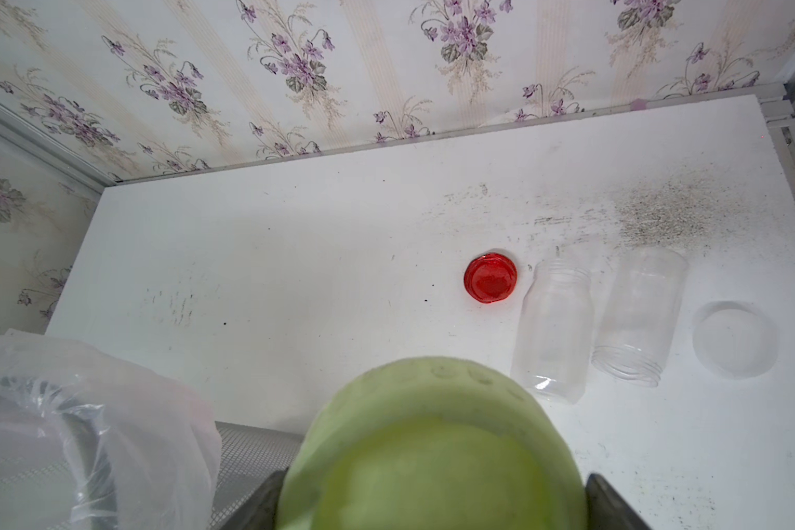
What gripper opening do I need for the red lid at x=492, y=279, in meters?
approximately 0.066 m
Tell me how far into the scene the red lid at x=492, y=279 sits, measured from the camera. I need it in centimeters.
approximately 43.8 cm
